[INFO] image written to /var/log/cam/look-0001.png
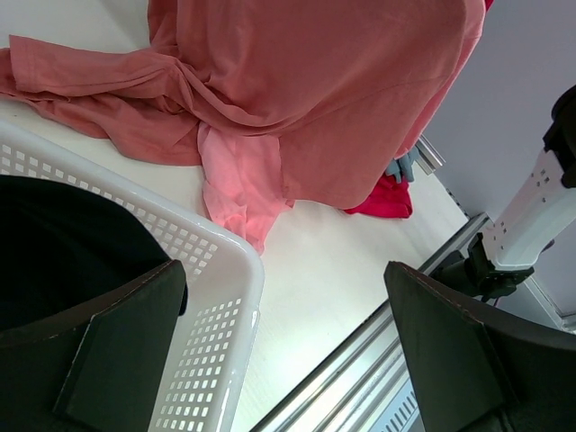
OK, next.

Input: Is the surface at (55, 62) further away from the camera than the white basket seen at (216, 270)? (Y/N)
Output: Y
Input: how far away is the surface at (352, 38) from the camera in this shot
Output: 35 centimeters
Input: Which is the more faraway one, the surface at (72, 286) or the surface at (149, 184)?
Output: the surface at (149, 184)
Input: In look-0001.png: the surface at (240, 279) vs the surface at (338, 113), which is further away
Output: the surface at (338, 113)
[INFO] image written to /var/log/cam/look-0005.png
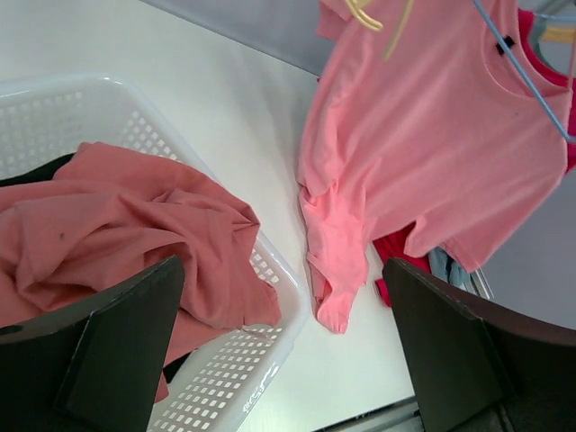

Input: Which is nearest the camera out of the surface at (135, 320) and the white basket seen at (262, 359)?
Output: the surface at (135, 320)
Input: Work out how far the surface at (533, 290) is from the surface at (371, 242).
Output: 42 centimeters
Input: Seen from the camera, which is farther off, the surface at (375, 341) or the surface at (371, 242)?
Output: the surface at (371, 242)
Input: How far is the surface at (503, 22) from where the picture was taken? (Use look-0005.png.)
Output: 43 centimeters
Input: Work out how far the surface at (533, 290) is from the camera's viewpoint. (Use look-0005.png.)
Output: 78 centimeters
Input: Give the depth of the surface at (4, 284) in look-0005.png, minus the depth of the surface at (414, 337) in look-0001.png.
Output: 9 centimeters
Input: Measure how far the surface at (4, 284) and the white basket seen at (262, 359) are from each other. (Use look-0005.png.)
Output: 21 centimeters
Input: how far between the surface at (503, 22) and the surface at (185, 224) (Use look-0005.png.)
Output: 46 centimeters
